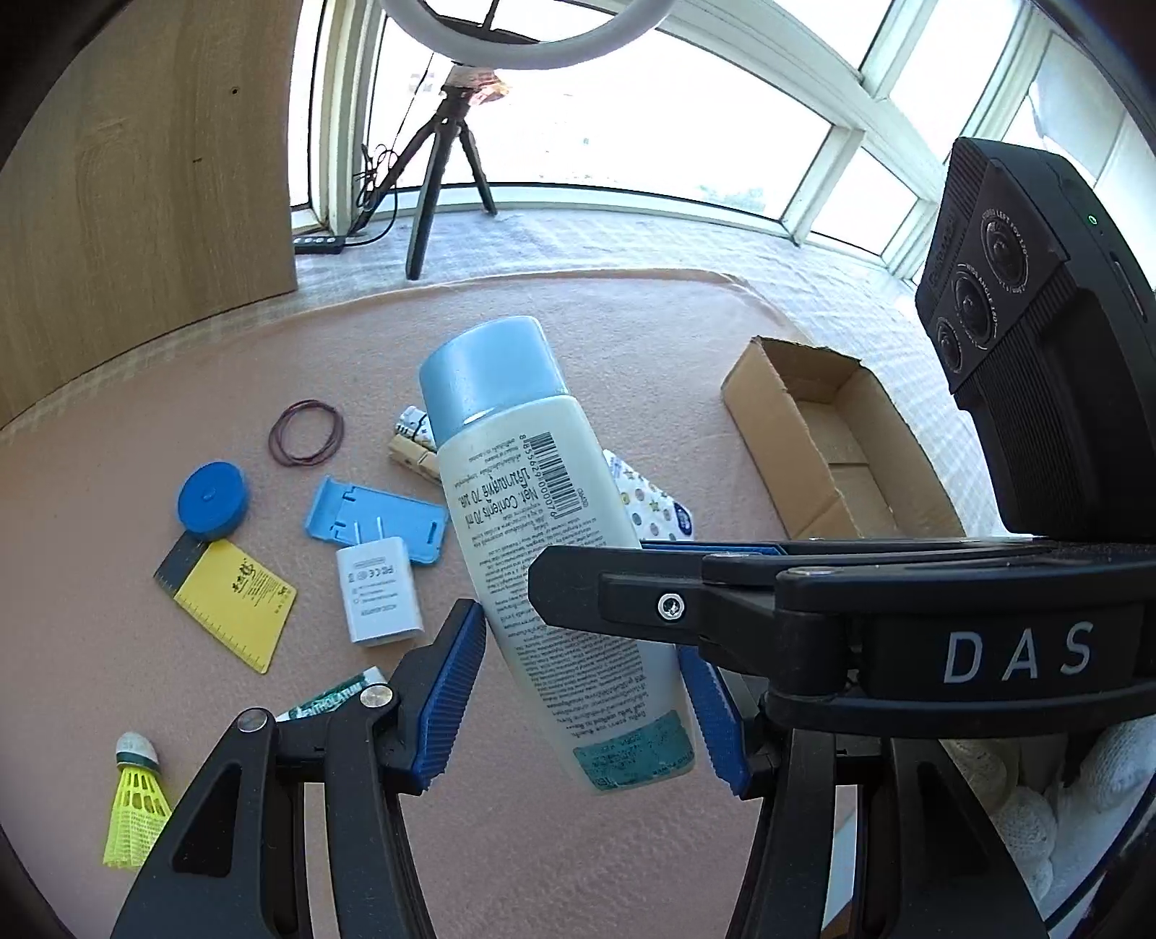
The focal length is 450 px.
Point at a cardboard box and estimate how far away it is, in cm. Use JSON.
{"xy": [844, 467], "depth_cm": 36.7}
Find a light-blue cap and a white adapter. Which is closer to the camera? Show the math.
Light-blue cap: at (499, 366), depth ≈ 11.7 cm
White adapter: at (379, 594), depth ≈ 18.7 cm
Depths: 11.7 < 18.7
Answer: light-blue cap
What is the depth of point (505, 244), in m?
0.438
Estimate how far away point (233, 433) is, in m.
0.230
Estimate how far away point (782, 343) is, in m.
0.338
